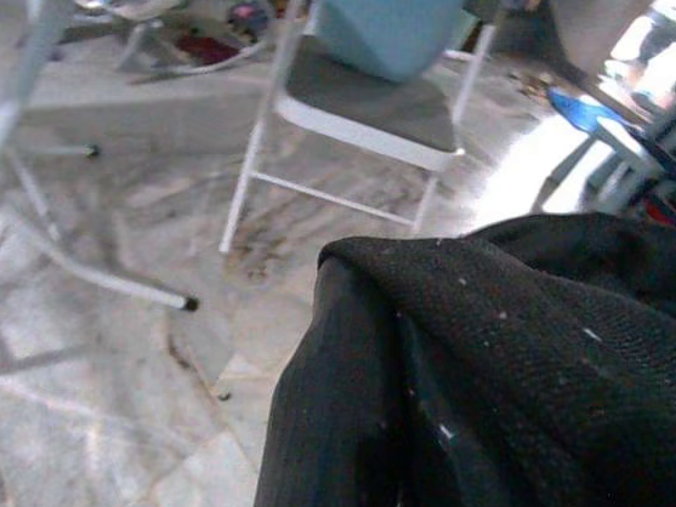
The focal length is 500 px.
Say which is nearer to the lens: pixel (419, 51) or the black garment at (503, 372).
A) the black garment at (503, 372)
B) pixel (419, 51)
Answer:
A)
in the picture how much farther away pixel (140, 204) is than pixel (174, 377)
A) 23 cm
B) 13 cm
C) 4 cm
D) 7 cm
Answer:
A)
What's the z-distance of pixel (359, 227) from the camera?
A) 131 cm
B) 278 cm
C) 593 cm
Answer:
A)
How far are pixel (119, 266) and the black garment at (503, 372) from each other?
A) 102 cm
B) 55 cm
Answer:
A)
